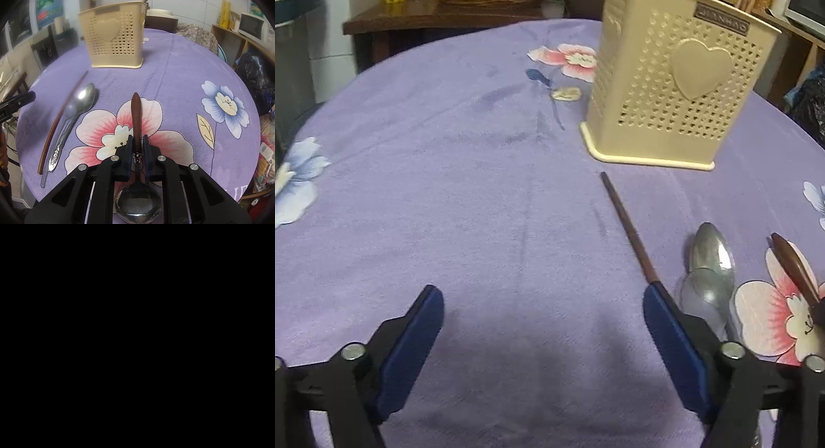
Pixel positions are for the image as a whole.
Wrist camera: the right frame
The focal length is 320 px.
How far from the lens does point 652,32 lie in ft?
0.59

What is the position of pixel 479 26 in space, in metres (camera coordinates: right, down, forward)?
(-0.177, -0.491, 0.670)

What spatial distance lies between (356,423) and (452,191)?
17.9cm

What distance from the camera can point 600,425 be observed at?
127 mm

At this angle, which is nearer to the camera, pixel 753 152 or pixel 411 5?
pixel 753 152

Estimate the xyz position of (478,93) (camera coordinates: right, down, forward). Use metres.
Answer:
(-0.077, -0.138, 0.314)

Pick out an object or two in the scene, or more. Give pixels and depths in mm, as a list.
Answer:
- purple flowered cloth (440, 176): 219 mm

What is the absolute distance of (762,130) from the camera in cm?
38.8

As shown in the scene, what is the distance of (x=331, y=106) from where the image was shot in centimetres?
26.8

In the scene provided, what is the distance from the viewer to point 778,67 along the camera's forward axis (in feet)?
2.88

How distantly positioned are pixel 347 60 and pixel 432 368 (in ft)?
3.19

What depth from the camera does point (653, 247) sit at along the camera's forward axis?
20.6 cm

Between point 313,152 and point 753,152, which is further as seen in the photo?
point 753,152

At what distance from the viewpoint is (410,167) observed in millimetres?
221

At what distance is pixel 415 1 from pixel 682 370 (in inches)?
44.63

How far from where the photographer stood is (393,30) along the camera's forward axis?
2.196ft

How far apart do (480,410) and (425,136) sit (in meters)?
0.22

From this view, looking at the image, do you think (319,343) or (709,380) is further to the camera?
(319,343)
